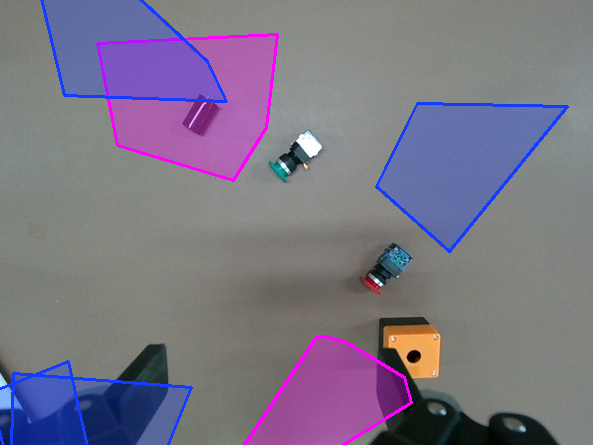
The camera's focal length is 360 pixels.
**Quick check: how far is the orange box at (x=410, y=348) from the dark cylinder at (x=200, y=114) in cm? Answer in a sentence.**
A straight line from the orange box at (x=410, y=348) to the dark cylinder at (x=200, y=114) would be 45.9 cm long.

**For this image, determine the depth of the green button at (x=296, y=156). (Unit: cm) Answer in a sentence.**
In camera coordinates, the green button at (x=296, y=156) has a depth of 52.2 cm.

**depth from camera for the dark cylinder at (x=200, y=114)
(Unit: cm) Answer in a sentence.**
The estimated depth of the dark cylinder at (x=200, y=114) from the camera is 51.1 cm.

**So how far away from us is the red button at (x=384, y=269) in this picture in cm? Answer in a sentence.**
The red button at (x=384, y=269) appears at a camera distance of 55.2 cm.

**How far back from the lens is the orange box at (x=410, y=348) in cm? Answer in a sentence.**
From the viewpoint of this photo, the orange box at (x=410, y=348) is 53.1 cm away.

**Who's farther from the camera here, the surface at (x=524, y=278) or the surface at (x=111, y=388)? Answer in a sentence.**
Of the surface at (x=524, y=278) and the surface at (x=111, y=388), the more remote from the camera is the surface at (x=524, y=278).

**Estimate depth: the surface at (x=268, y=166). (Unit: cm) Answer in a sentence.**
Along the camera's viewing axis, the surface at (x=268, y=166) is 54.7 cm out.

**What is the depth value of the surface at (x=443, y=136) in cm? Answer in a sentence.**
The camera sees the surface at (x=443, y=136) at a depth of 54.2 cm.

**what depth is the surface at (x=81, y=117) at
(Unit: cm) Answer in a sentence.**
From where the picture was taken, the surface at (x=81, y=117) is about 53.4 cm away.

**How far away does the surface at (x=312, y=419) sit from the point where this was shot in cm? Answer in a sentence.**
The depth of the surface at (x=312, y=419) is 61.2 cm.

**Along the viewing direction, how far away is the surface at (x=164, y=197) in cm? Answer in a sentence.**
The distance from the camera to the surface at (x=164, y=197) is 55.3 cm.

